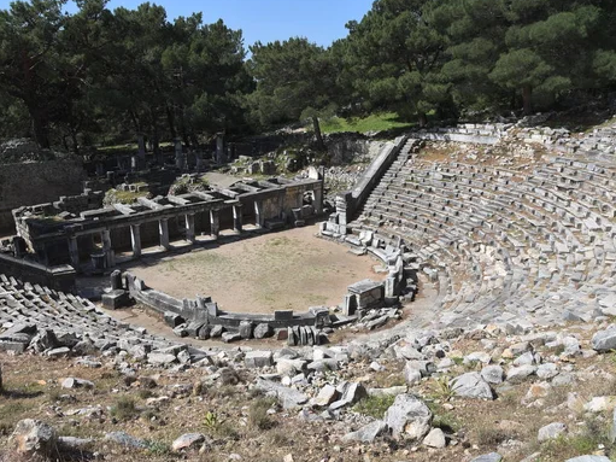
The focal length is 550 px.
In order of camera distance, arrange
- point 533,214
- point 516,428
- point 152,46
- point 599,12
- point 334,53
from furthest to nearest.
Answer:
point 152,46
point 334,53
point 599,12
point 533,214
point 516,428

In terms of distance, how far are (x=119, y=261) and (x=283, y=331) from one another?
1121 centimetres

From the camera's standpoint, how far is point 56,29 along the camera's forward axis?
3736cm

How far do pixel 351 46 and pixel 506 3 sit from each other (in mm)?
9440

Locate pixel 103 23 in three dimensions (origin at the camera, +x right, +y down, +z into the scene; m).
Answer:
(-14.86, -15.02, 39.34)

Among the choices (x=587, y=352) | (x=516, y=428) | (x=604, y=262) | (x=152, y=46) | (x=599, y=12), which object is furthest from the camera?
(x=152, y=46)

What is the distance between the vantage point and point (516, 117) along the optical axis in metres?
32.1

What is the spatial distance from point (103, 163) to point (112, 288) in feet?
76.0

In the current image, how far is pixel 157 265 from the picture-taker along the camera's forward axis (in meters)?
24.5

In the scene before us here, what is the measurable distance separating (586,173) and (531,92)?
10.3 meters

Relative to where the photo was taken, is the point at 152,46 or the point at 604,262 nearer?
the point at 604,262

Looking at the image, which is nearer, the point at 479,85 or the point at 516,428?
the point at 516,428

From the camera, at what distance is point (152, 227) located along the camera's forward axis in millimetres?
29032

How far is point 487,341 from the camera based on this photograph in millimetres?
11144

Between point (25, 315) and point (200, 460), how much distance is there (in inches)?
428

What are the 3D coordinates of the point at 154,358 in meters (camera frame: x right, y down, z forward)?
(-3.26, 2.72, 11.55)

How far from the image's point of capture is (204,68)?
4207 cm

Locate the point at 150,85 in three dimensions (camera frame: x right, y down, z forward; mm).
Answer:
(-12416, -11460, 42735)

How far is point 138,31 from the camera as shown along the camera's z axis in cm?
4207

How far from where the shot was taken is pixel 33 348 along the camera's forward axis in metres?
11.3

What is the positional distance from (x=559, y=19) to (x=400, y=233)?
12.8 m

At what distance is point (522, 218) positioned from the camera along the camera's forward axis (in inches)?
875

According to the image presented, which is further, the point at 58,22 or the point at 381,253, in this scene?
the point at 58,22
